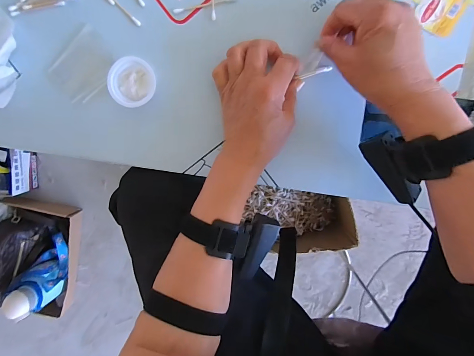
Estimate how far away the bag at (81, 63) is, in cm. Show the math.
Edge pixels: (101, 36), (56, 87)
Real size ≈ 8.3 cm
Size in pixels = √((101 - 56)² + (87 - 36)²) = 68 px
Focal length ≈ 280 px
Distance = focal length · real size / size in pixels = 280 · 8.3 / 68 = 34.2 cm
